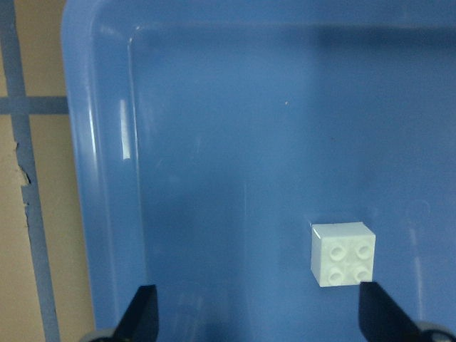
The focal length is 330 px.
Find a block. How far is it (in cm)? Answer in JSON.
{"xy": [343, 246], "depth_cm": 19.1}
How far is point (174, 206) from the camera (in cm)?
20.2
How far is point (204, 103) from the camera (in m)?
0.19
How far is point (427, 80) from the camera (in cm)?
19.0
